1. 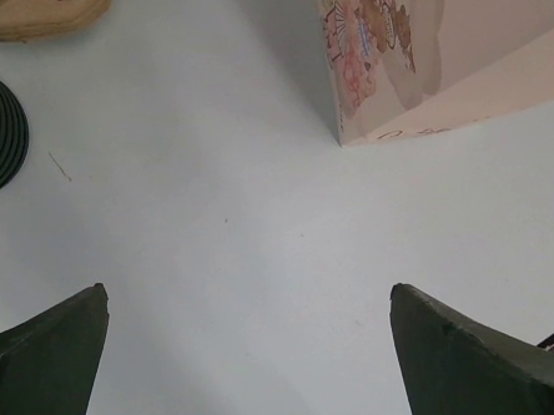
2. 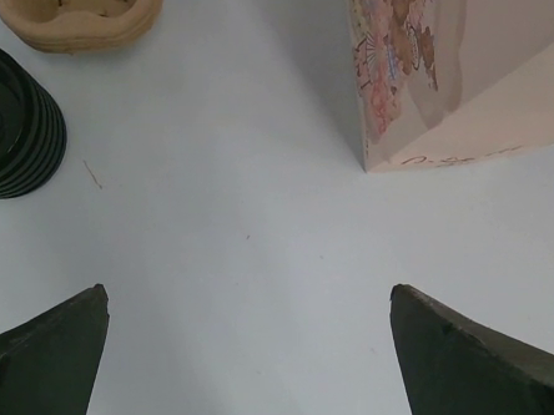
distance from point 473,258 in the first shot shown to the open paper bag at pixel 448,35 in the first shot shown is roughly 240 mm
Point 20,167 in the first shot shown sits 337 mm from the camera.
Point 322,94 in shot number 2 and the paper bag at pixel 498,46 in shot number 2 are 217 mm apart.
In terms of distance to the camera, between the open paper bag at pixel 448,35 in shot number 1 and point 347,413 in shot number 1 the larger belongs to point 347,413 in shot number 1.
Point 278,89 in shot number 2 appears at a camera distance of 371 mm.
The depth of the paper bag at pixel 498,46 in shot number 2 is 161 mm.
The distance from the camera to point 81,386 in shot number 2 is 121 mm.
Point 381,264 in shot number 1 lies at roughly 368 mm from the camera.
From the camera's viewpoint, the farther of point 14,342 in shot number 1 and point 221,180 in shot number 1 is point 221,180 in shot number 1.
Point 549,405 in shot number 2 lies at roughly 70 mm from the camera.
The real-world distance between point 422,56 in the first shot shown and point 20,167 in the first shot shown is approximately 278 mm.
